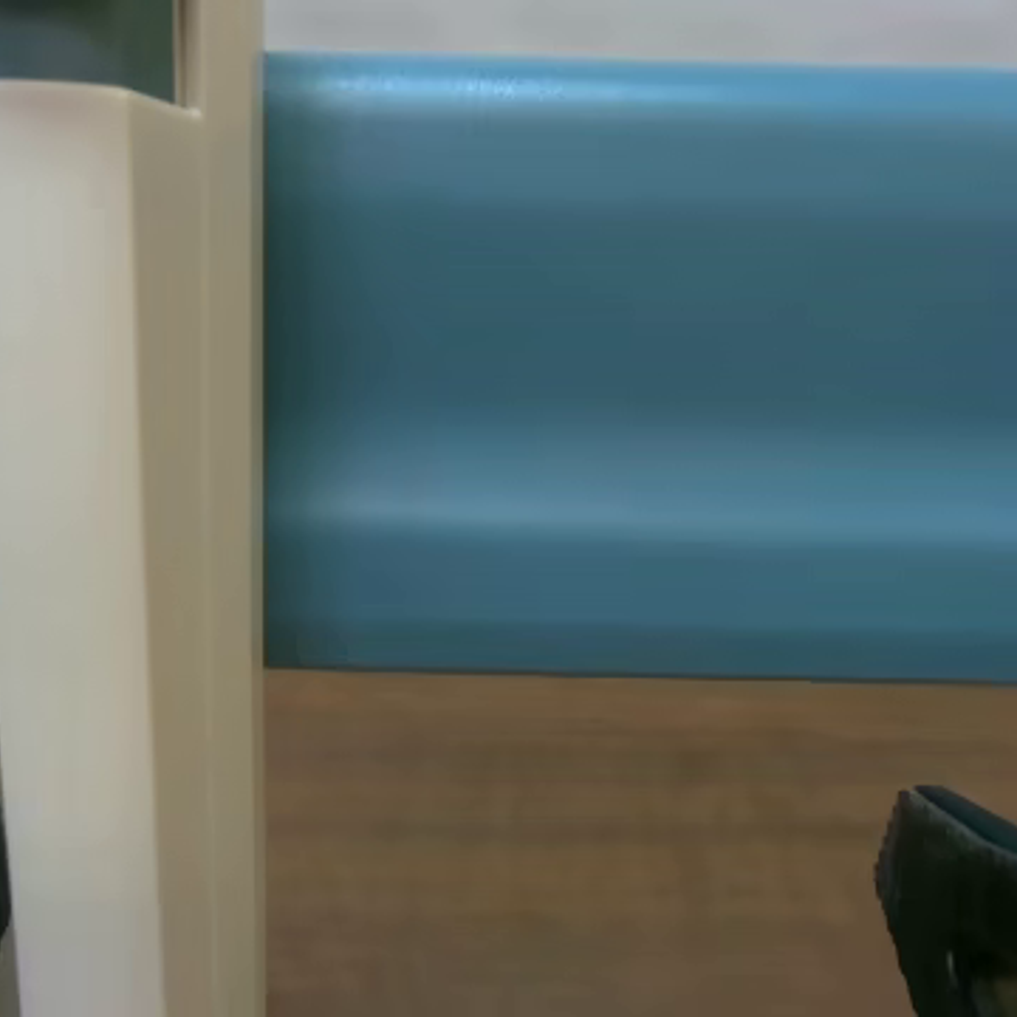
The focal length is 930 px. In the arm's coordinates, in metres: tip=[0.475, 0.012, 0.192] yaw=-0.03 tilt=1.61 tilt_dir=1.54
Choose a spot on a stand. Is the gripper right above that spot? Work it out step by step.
Stand: pixel (88, 538)
Going straight down, the gripper lands: below the picture
Gap right in the picture ≈ -0.030 m
Gap up in the picture ≈ -0.011 m (as if seen from straight overhead; perspective puts the point's pixel above the landing spot)
Picture right, in the arm's axes = (cos(yaw), sin(yaw)) = (cos(-0.03), sin(-0.03)) = (1.000, -0.030)
Picture up, in the arm's axes = (-sin(yaw), cos(yaw)) = (0.030, 1.000)
Move = gap right × picture right + gap up × picture up = -0.030 × (1.000, -0.030) + (-0.011) × (0.030, 1.000) = (-0.030, -0.010) m
Target = tip + move = (0.475, 0.012) + (-0.030, -0.010) = (0.445, 0.002) m
Distance to move = √((-0.030)² + (-0.010)²) = 0.032 m
Lined up (within 0.02 m)? 0.032 ≥ 0.02, so no
